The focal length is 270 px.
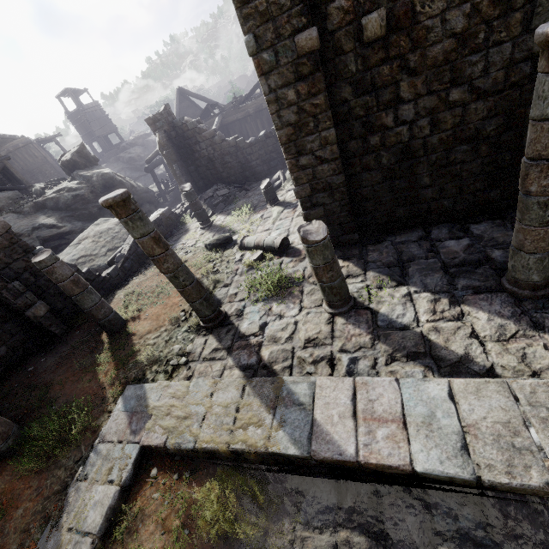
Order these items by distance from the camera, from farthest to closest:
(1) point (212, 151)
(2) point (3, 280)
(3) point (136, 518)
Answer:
(1) point (212, 151) → (2) point (3, 280) → (3) point (136, 518)

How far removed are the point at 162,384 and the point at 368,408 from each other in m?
4.30

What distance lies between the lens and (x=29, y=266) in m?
8.98

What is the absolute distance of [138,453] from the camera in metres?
5.15

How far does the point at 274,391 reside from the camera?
16.0 feet

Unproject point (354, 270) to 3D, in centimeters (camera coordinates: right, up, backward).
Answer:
(210, 10, -718)

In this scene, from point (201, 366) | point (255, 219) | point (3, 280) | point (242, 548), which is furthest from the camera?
point (255, 219)

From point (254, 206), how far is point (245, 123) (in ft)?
36.8

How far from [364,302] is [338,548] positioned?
13.6ft

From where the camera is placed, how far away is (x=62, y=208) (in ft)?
61.1

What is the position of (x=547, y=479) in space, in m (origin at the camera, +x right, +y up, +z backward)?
(2.93, -2.20, -2.94)

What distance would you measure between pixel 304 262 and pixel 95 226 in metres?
13.9

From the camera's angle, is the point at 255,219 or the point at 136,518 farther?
the point at 255,219

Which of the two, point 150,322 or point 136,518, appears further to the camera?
point 150,322

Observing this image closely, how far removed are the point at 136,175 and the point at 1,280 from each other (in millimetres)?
32129

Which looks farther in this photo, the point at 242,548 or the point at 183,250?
the point at 183,250

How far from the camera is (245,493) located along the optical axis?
438 centimetres

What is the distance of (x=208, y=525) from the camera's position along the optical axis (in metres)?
4.10

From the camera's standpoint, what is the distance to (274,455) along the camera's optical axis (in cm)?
428

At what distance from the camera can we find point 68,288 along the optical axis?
24.7ft

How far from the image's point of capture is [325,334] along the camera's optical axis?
589 centimetres

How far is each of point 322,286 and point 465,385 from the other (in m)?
2.90

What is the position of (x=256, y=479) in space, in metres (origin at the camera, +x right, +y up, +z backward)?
(-0.28, -3.21, -4.29)
